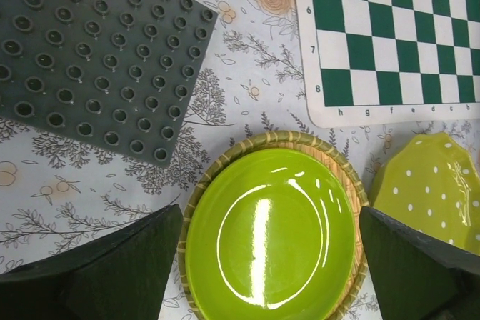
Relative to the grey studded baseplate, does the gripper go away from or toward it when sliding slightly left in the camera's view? toward
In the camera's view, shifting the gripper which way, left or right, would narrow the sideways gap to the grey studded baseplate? left
